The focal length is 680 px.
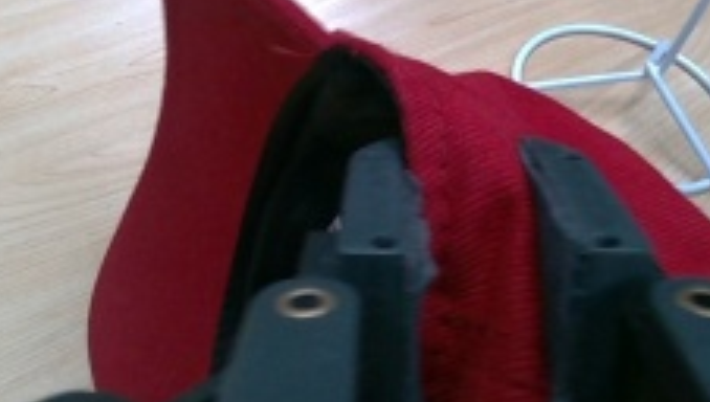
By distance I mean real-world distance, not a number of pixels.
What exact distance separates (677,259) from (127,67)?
317 mm

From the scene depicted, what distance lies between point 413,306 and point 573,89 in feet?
1.111

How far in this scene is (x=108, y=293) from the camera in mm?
240

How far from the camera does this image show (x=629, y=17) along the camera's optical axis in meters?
0.441

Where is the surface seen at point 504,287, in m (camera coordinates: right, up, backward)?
(0.019, -0.011, -0.088)

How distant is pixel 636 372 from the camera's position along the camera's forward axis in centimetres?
7.3

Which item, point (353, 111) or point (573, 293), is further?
point (353, 111)

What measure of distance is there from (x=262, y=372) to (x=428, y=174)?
0.040 meters

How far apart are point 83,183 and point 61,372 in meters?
0.088

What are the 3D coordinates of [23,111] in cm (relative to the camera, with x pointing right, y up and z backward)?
(-15.7, 4.3, -33.1)

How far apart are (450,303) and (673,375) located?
0.032m

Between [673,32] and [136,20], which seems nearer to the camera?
[136,20]

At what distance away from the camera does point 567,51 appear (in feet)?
1.345

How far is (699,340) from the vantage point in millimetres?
61

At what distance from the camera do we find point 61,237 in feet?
0.957

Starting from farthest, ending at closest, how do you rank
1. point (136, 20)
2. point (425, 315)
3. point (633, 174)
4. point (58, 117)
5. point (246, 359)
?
1. point (136, 20)
2. point (58, 117)
3. point (633, 174)
4. point (425, 315)
5. point (246, 359)

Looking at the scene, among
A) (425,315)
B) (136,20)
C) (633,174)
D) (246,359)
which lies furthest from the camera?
(136,20)

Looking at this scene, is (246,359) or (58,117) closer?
(246,359)

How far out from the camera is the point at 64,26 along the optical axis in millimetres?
370

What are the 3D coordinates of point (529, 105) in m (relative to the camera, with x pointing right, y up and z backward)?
(0.036, 0.020, -0.137)

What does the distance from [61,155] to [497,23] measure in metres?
0.262

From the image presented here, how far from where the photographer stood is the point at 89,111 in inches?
13.20

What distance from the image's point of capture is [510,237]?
3.54 inches
